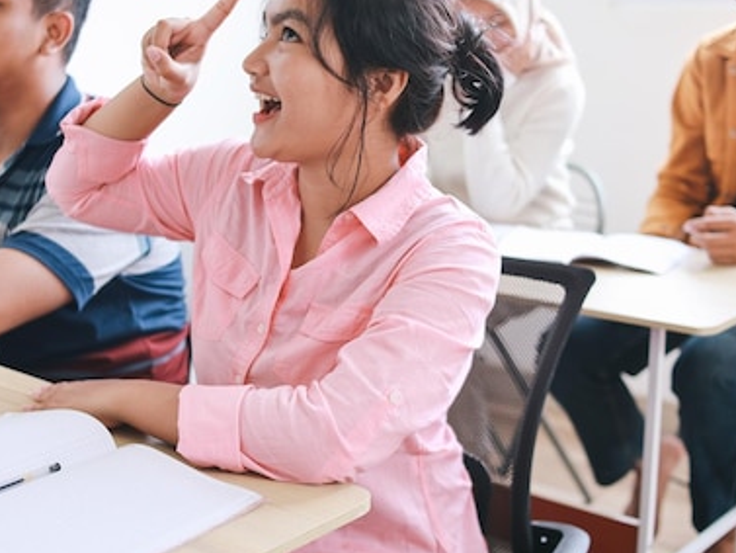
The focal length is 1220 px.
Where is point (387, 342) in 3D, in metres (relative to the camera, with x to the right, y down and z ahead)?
(0.02, 0.07, 1.25)

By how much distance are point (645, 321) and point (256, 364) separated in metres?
0.81

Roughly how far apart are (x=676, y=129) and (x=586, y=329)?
0.58 m

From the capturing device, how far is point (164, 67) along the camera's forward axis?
152cm

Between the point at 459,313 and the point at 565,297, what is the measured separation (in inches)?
11.8

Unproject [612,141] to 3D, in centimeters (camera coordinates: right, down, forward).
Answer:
(69, -38, 351)

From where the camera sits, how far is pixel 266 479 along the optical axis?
122 centimetres

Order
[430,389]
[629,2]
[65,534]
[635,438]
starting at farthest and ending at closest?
1. [629,2]
2. [635,438]
3. [430,389]
4. [65,534]

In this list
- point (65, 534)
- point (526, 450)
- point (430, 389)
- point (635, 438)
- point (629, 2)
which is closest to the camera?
point (65, 534)

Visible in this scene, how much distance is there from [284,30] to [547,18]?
166 cm

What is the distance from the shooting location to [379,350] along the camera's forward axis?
125 centimetres

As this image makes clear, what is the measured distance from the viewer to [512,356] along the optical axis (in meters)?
1.64

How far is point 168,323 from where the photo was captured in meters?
2.05

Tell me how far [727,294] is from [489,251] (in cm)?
93

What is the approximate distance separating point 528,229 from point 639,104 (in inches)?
41.2

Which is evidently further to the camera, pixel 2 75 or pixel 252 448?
pixel 2 75

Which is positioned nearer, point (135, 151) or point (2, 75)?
point (135, 151)

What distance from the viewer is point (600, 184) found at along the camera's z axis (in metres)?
3.26

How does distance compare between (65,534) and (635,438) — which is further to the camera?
(635,438)

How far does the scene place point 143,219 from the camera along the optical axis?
65.2 inches

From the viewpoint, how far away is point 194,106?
11.2 feet

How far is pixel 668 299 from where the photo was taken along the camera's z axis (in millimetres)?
2115

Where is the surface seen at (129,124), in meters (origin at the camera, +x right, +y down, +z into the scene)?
(-0.31, -0.20, 1.58)
